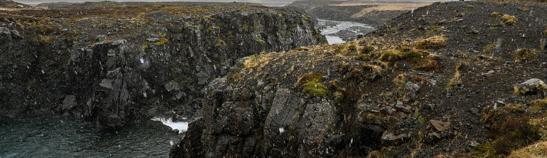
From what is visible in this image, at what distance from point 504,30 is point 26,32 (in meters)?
64.4

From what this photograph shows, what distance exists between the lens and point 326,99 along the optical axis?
15.4m

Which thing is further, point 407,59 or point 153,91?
point 153,91

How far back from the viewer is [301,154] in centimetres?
1413

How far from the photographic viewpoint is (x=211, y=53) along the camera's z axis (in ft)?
160

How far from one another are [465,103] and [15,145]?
4515 centimetres

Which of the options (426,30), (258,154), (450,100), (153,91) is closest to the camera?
(450,100)

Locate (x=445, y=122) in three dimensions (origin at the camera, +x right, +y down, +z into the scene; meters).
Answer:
(7.67, 1.94, 10.93)

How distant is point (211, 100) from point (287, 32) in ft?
134

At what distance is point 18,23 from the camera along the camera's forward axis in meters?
42.0

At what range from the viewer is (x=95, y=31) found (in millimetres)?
43125

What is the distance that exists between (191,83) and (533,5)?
47256 mm

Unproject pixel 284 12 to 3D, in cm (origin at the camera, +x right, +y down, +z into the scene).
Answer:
(284, -1676, 6184)

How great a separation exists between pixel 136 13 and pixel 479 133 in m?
63.1

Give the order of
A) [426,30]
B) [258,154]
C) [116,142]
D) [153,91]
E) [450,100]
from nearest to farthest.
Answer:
[450,100], [258,154], [426,30], [116,142], [153,91]

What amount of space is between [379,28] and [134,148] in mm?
34316

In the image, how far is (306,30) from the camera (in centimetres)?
6044

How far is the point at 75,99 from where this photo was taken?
38781 mm

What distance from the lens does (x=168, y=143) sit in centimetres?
3133

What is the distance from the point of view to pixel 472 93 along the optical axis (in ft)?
40.0

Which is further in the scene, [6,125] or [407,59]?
[6,125]

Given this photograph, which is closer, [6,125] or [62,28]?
[6,125]

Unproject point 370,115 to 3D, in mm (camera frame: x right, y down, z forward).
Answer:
(5185, 1959, 13086)
